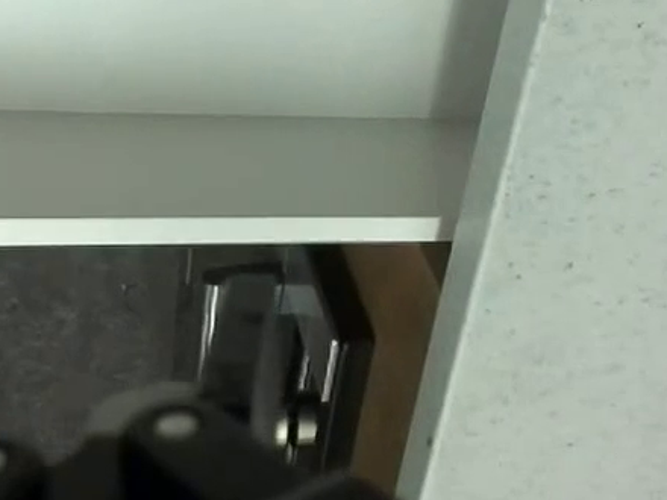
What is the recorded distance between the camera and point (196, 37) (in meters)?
0.515

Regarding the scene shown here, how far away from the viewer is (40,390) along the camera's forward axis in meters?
1.703

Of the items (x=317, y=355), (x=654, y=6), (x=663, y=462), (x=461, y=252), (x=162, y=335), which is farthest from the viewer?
(x=162, y=335)

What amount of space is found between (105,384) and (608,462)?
4.335 ft

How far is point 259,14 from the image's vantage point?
51.6 centimetres

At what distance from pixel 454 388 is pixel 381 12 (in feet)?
0.619

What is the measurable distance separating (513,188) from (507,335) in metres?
0.068

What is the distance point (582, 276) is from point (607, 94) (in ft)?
0.256

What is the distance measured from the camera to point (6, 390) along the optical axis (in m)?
1.687

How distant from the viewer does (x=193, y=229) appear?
0.447m

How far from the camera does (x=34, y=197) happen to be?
450 millimetres

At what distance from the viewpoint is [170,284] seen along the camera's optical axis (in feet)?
5.357

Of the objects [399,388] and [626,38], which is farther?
[399,388]

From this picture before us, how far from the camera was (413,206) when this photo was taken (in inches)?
18.21

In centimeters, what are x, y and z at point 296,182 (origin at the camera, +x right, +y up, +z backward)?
(-1.6, 2.9, -47.7)

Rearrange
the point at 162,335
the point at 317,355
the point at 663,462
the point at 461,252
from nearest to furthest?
1. the point at 461,252
2. the point at 663,462
3. the point at 317,355
4. the point at 162,335

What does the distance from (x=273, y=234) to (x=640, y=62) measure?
0.159m

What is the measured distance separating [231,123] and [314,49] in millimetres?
54

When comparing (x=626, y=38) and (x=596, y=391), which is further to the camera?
(x=596, y=391)

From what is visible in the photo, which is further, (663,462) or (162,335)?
(162,335)

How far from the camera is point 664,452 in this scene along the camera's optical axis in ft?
1.645

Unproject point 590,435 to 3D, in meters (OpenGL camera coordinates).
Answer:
(0.111, -0.079, -0.483)

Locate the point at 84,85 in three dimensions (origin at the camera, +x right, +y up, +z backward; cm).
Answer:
(-11.6, 7.7, -51.6)
